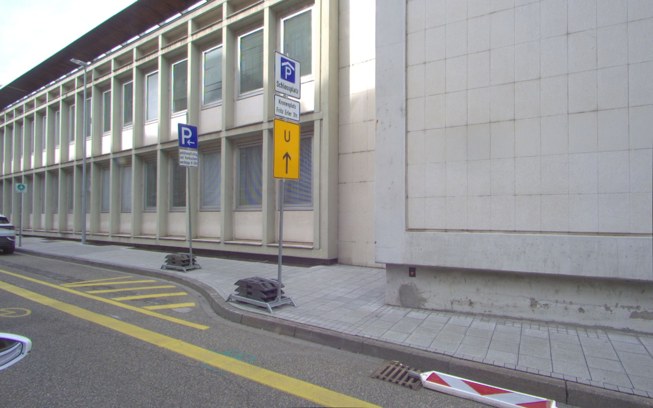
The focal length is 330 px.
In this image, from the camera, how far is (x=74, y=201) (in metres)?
19.2

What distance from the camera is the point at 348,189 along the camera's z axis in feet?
30.9

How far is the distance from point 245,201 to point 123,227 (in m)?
7.71

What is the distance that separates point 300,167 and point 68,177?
64.6ft

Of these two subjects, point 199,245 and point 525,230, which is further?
point 199,245

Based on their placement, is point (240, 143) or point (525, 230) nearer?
point (525, 230)

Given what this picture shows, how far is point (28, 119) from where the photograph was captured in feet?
72.6

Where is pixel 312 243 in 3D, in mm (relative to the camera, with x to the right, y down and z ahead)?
(-437, 957, 9824)

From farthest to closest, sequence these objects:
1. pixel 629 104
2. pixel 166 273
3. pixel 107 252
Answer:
pixel 107 252 > pixel 166 273 > pixel 629 104

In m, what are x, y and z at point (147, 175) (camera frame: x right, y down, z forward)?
(-7.93, -1.45, 14.74)

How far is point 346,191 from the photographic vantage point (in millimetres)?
9427

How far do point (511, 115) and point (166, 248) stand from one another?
13.0m

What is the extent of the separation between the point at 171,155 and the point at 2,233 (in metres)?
6.98

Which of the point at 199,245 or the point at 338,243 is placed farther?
the point at 199,245

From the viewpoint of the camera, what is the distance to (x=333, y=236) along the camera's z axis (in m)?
9.31

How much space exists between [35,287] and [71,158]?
594 inches

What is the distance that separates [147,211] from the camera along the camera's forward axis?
1465 centimetres

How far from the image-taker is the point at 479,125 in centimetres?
485

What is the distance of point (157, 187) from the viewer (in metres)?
15.6

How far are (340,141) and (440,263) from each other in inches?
214

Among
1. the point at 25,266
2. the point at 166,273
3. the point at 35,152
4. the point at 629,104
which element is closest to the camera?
the point at 629,104

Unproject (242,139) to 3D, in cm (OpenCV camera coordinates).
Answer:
(-290, -233, 1149)

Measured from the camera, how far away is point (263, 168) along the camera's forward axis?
10.7 meters
